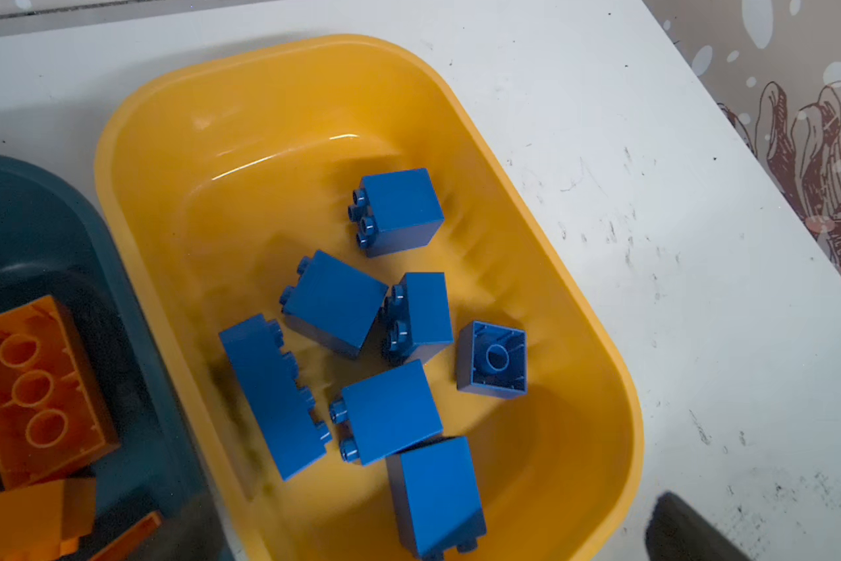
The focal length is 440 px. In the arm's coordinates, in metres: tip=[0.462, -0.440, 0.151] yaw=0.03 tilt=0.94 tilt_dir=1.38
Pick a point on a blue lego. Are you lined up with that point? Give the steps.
Blue lego: at (330, 306)
Where the gripper would land, going straight down: (345, 501)
Offset right in the picture ~ -0.017 m
Offset up in the picture ~ 0.076 m
Picture right, in the arm's axes = (cos(yaw), sin(yaw)) = (cos(0.03), sin(0.03)) = (1.000, 0.030)
Picture up, in the arm's axes = (-sin(yaw), cos(yaw)) = (-0.030, 1.000)
Move = offset right * picture right + offset up * picture up = -0.017 * (1.000, 0.030) + 0.076 * (-0.030, 1.000) = (-0.019, 0.075) m
Target = tip + move = (0.462, -0.440) + (-0.019, 0.075) = (0.443, -0.365) m
Length of the move = sqrt((-0.019)**2 + 0.075**2) = 0.077 m
Lined up (within 0.02 m)? 0.077 >= 0.02, so no
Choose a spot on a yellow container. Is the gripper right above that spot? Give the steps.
Yellow container: at (238, 149)
Where the gripper would land, going straight down: (345, 501)
Offset right in the picture ~ -0.071 m
Offset up in the picture ~ 0.158 m
Picture right, in the arm's axes = (cos(yaw), sin(yaw)) = (cos(0.03), sin(0.03)) = (1.000, 0.030)
Picture up, in the arm's axes = (-sin(yaw), cos(yaw)) = (-0.030, 1.000)
Move = offset right * picture right + offset up * picture up = -0.071 * (1.000, 0.030) + 0.158 * (-0.030, 1.000) = (-0.076, 0.156) m
Target = tip + move = (0.462, -0.440) + (-0.076, 0.156) = (0.386, -0.284) m
Length of the move = sqrt((-0.076)**2 + 0.156**2) = 0.174 m
Lined up (within 0.02 m)? 0.174 >= 0.02, so no
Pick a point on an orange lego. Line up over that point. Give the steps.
Orange lego: at (45, 413)
Where the gripper would land, going straight down: (345, 501)
Offset right in the picture ~ -0.119 m
Offset up in the picture ~ 0.031 m
Picture right, in the arm's axes = (cos(yaw), sin(yaw)) = (cos(0.03), sin(0.03)) = (1.000, 0.030)
Picture up, in the arm's axes = (-sin(yaw), cos(yaw)) = (-0.030, 1.000)
Move = offset right * picture right + offset up * picture up = -0.119 * (1.000, 0.030) + 0.031 * (-0.030, 1.000) = (-0.120, 0.027) m
Target = tip + move = (0.462, -0.440) + (-0.120, 0.027) = (0.342, -0.413) m
Length of the move = sqrt((-0.120)**2 + 0.027**2) = 0.123 m
Lined up before the move (within 0.02 m)? 0.123 >= 0.02, so no
